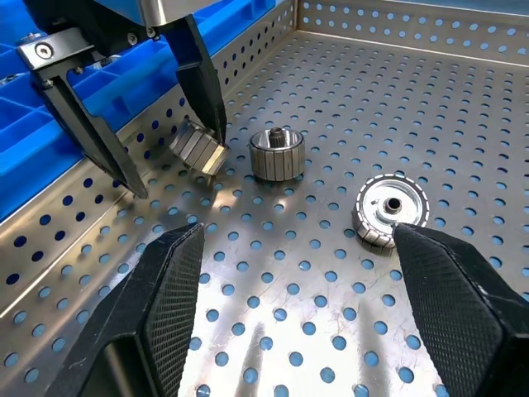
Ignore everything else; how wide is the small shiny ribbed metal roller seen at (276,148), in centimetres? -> 3.5
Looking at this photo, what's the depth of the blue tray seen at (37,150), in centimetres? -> 16.3
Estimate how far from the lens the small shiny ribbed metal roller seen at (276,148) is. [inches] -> 8.0
